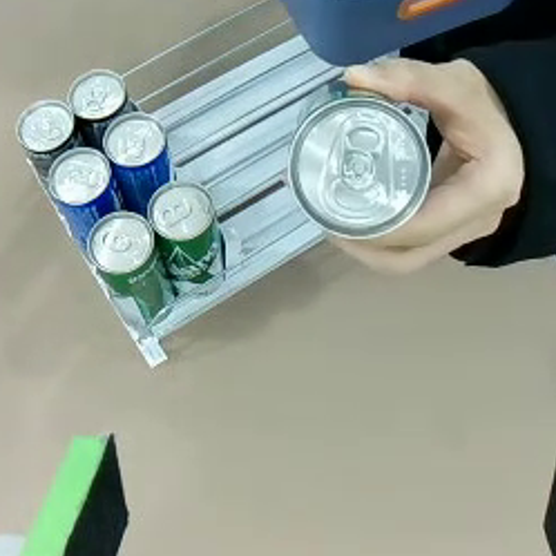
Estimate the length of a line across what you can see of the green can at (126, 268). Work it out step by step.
True span ~ 4.8 cm
Edge pixels: (100, 278), (159, 257)
Apparent span = sqrt((159 - 100)**2 + (278 - 257)**2) = 63 px
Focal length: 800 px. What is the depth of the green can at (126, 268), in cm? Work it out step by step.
Distance = focal length * true span / apparent span = 800 * 4.8 / 63 = 61.0 cm
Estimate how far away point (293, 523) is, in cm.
65.1
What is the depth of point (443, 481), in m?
0.669
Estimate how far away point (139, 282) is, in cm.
61.7
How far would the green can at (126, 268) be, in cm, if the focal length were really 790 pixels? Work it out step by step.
Distance = focal length * true span / apparent span = 790 * 4.8 / 63 = 60.2 cm
